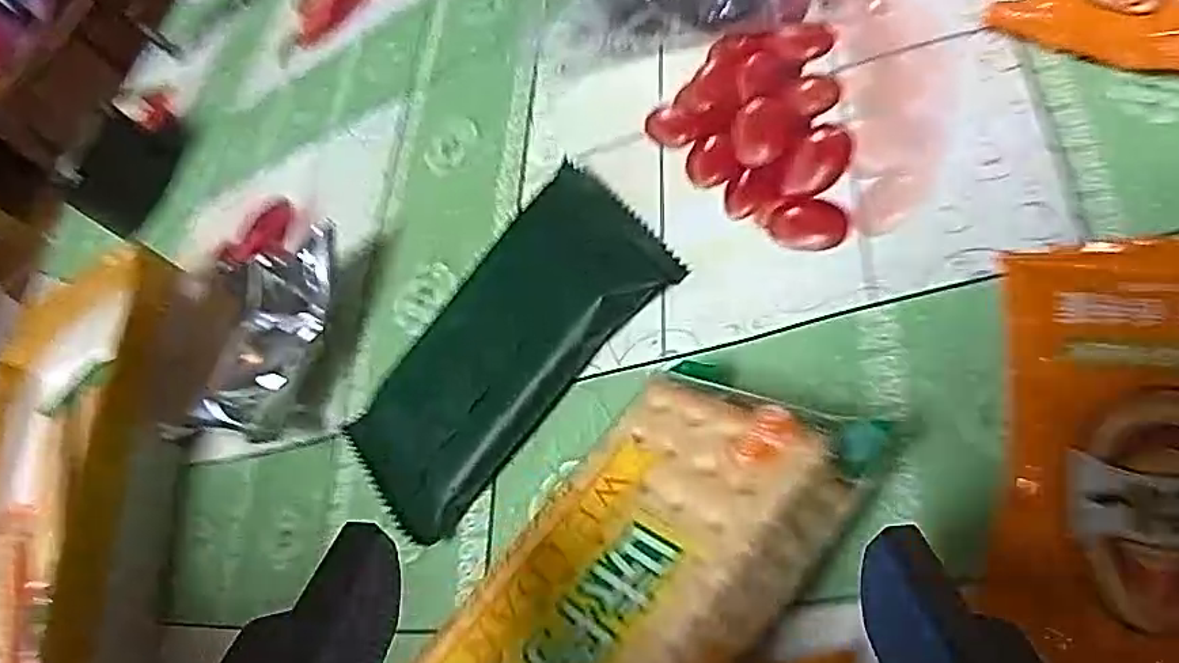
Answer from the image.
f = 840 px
To reach the dark green packet, which vertical direction in the picture must the yellow cracker pack travel?
a. up b. down
a
does moving the dark green packet to the yellow cracker pack mean bringing it closer to the camera or farther from the camera?
a. farther b. closer
b
